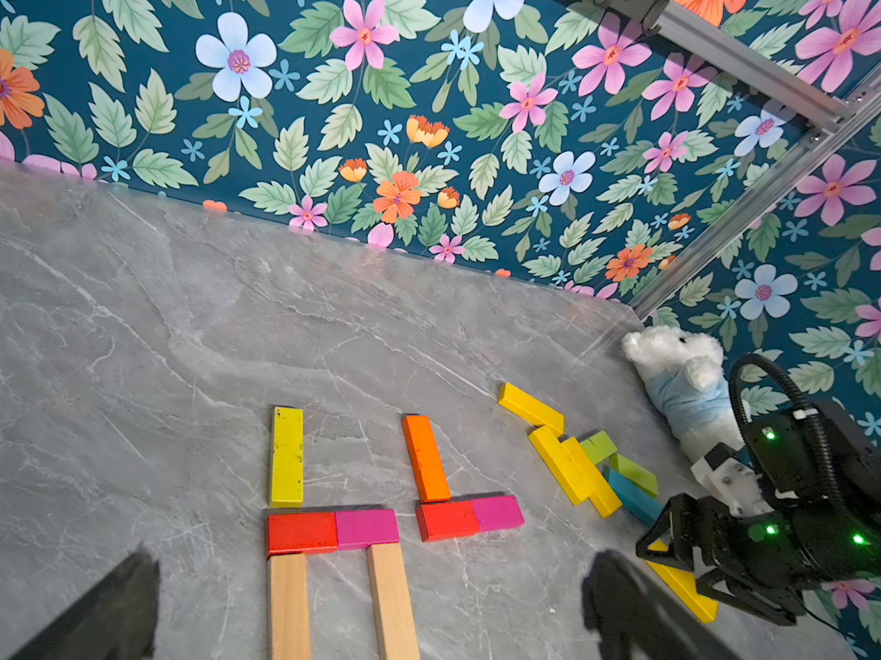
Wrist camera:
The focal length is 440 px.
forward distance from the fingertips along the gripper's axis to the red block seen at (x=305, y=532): 201 millimetres
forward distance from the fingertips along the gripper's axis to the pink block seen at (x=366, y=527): 220 millimetres
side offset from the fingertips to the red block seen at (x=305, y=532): left by 67 millimetres
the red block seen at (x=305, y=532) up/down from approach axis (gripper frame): down by 234 millimetres
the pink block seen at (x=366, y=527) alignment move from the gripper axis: left by 15 millimetres and down by 252 millimetres
